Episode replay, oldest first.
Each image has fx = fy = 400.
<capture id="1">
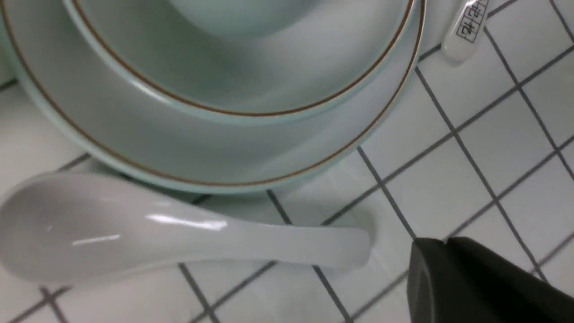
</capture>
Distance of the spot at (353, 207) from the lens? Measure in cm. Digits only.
19.8
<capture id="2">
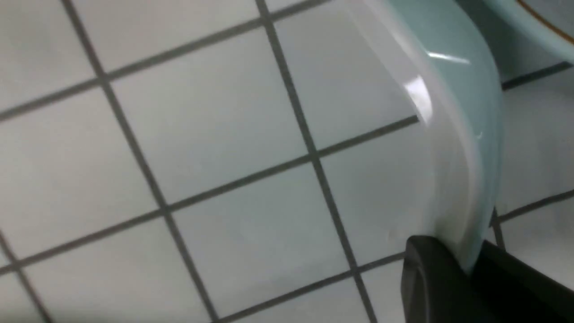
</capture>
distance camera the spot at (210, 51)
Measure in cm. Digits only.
10.9
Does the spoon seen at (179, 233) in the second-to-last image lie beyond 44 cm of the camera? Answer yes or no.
no
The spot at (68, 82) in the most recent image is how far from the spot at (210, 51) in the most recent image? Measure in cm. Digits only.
3.8
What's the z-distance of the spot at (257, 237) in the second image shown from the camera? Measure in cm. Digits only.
12.3
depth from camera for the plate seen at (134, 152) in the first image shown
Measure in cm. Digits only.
17.2
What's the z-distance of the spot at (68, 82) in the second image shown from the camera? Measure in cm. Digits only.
10.6
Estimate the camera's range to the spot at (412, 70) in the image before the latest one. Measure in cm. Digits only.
20.4
